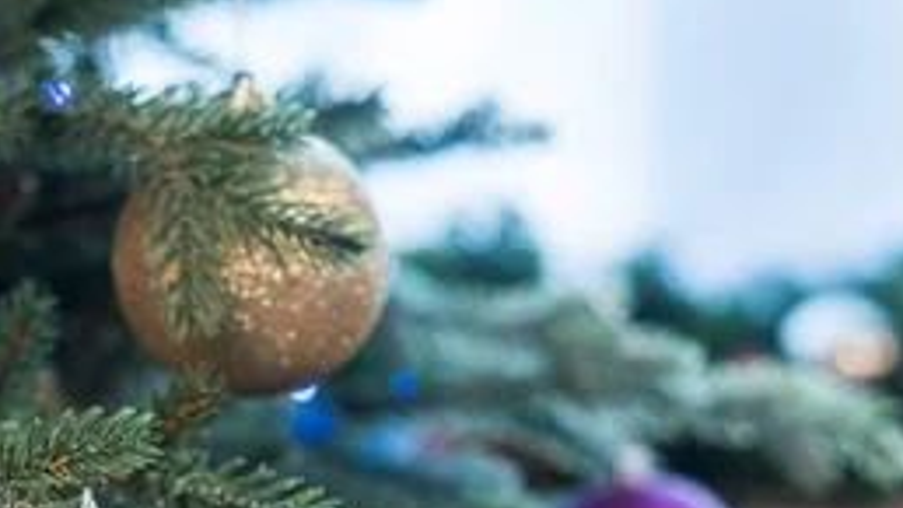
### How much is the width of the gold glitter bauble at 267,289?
approximately 2.7 inches

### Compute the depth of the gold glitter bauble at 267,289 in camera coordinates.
approximately 31.5 inches

